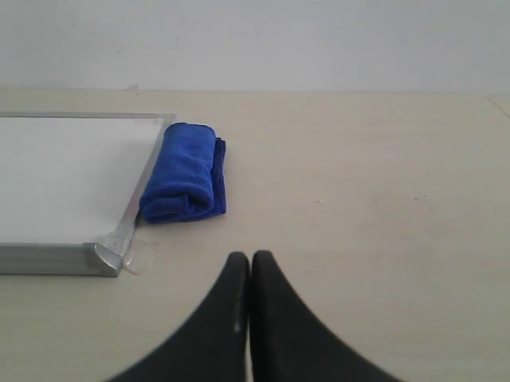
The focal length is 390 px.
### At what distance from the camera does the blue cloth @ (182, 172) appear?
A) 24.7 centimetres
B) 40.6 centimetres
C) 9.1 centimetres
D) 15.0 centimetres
B

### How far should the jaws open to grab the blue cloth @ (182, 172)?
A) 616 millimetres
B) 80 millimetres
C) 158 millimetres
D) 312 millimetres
B

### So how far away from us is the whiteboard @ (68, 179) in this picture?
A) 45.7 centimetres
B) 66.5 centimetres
A

